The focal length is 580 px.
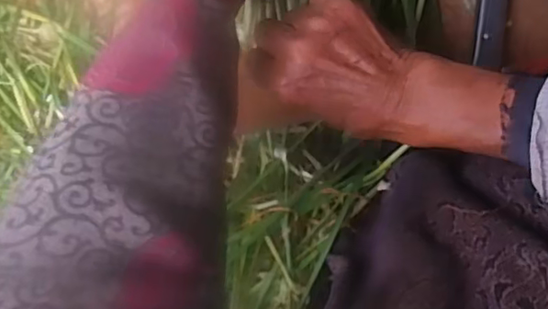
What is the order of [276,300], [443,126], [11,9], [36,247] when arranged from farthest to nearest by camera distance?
[11,9] > [276,300] > [443,126] > [36,247]

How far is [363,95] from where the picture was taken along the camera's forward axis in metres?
0.352

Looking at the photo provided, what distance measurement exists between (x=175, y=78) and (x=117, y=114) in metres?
0.033

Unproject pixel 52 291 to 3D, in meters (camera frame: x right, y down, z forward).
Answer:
(-0.086, 0.054, 0.250)

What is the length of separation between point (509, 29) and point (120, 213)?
1.171 feet

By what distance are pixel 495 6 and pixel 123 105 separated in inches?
12.62

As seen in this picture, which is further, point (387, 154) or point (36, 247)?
point (387, 154)

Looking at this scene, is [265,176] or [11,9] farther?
[11,9]

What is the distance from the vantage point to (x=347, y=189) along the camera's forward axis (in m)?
0.651

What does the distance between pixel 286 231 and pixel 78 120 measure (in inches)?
14.93

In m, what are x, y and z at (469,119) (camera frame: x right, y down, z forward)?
(0.112, -0.020, 0.322)

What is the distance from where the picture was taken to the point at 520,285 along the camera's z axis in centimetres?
30.6

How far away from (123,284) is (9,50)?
0.585 m

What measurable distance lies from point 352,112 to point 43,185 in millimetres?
174

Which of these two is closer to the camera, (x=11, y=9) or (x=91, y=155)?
(x=91, y=155)

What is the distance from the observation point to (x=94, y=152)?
283 millimetres

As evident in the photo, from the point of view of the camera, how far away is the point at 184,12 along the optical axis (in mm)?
318

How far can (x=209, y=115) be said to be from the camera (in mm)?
312

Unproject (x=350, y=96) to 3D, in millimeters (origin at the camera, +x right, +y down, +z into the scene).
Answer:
(47, -36, 353)

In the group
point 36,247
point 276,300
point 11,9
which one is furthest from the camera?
point 11,9

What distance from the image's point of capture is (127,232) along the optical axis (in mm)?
275

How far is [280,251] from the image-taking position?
0.638 meters

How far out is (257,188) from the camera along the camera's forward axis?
67.5 centimetres
